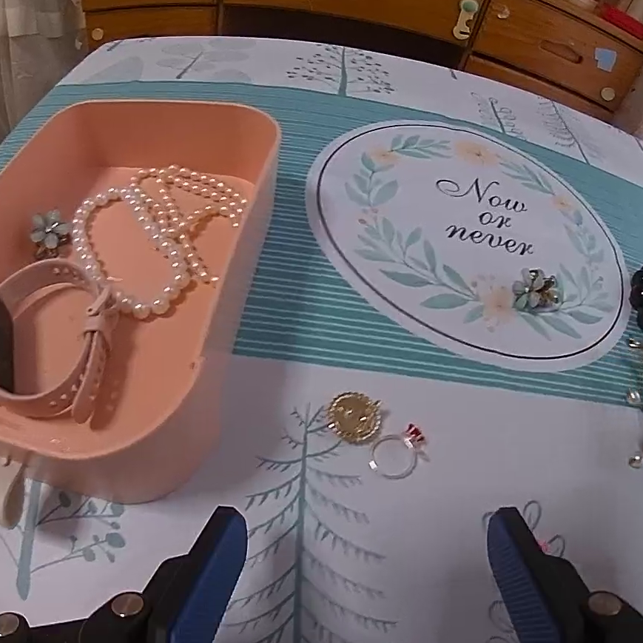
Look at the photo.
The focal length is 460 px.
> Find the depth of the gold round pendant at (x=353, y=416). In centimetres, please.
I'd say 17 centimetres.
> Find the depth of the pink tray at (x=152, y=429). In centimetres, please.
I'd say 11 centimetres.
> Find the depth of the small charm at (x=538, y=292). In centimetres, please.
I'd say 22 centimetres.
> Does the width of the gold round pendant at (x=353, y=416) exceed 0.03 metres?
No.
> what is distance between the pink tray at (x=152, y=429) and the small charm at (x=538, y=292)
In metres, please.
That's roughly 0.19 metres.
